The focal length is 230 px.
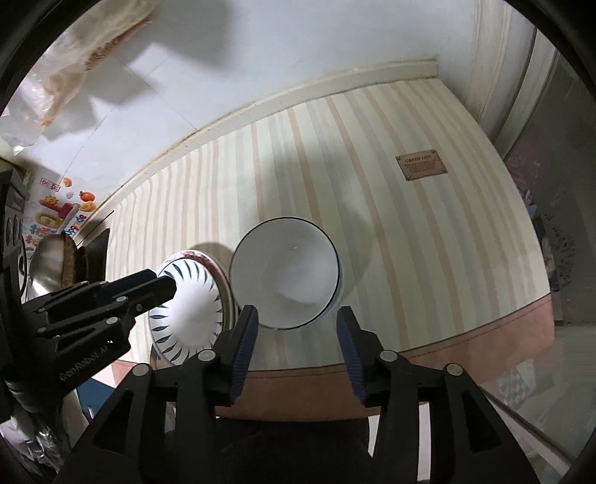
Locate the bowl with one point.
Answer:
(285, 274)

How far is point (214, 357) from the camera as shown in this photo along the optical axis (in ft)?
0.24

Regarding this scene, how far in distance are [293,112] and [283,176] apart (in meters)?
0.14

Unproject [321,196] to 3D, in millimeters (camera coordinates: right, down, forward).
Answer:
(31, -75, 311)

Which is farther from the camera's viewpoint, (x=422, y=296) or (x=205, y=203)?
(x=205, y=203)

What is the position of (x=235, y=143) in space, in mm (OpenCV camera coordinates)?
(-119, -202, 393)

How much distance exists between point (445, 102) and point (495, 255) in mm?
270

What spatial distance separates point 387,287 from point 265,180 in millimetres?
240

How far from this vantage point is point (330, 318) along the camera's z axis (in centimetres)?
26.9

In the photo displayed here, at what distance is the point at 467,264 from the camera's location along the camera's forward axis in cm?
22.6

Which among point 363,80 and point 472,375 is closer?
point 472,375

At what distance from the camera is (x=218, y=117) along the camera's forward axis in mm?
376

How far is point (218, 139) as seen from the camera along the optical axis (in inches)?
16.27

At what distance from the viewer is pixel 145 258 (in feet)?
1.36

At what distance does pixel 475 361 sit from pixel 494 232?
0.16 m

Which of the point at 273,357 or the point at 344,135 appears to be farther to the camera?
the point at 344,135

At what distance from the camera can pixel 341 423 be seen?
0.23 metres

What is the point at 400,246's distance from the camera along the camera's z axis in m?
0.26
